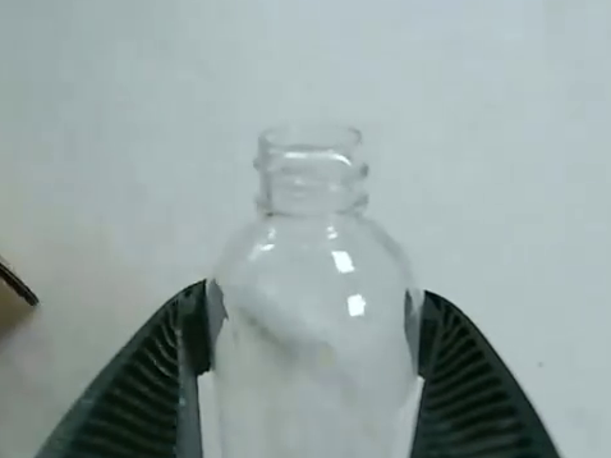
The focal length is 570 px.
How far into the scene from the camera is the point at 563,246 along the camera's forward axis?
0.279m

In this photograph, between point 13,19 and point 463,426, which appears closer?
point 463,426

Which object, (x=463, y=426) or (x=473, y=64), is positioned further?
(x=473, y=64)

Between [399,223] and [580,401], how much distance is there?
0.112m

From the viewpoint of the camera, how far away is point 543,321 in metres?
0.260

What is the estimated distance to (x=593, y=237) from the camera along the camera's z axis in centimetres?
28.3

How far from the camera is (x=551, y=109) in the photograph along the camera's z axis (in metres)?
0.315

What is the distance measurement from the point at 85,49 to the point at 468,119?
0.652ft

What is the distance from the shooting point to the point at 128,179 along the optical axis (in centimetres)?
26.8

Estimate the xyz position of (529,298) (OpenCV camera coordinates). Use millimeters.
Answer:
(105, 33, 264)

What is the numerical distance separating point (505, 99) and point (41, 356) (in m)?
0.259

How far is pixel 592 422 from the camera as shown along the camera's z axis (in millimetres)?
242

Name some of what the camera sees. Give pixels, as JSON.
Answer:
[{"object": "clear bottle", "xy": [308, 353]}]

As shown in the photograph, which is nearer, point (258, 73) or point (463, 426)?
point (463, 426)

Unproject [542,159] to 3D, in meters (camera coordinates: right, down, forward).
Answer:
(0.125, -0.037, 0.300)

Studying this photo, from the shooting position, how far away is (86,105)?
0.923 ft

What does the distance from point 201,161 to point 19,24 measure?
4.61 inches

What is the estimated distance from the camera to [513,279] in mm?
268
